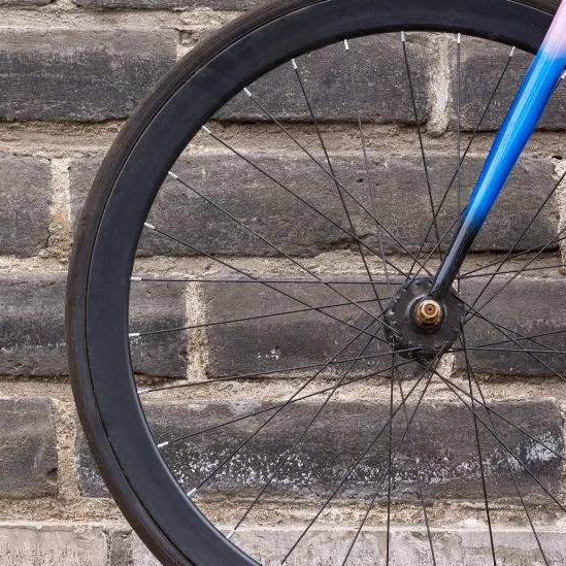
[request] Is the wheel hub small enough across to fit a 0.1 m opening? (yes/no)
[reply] Yes
